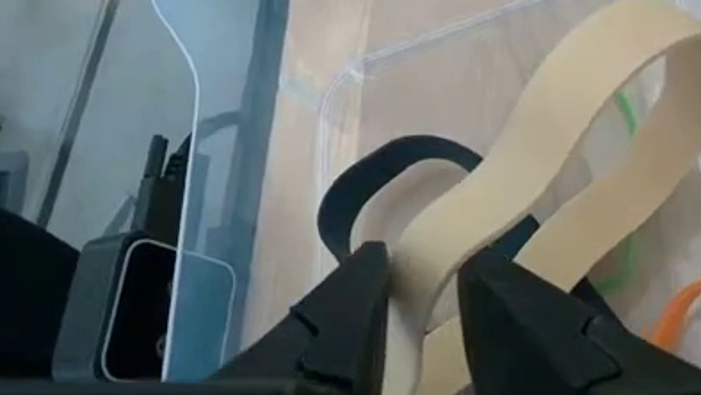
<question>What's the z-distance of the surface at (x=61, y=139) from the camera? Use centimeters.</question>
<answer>179.9 cm</answer>
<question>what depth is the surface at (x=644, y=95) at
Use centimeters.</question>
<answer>15.4 cm</answer>
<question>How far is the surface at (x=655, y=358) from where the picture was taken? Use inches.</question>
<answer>2.5 in</answer>
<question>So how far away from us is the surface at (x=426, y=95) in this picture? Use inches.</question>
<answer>7.7 in</answer>
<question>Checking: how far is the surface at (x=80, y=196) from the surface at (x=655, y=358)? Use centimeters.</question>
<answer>175.9 cm</answer>
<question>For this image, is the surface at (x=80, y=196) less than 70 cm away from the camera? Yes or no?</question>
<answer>no</answer>
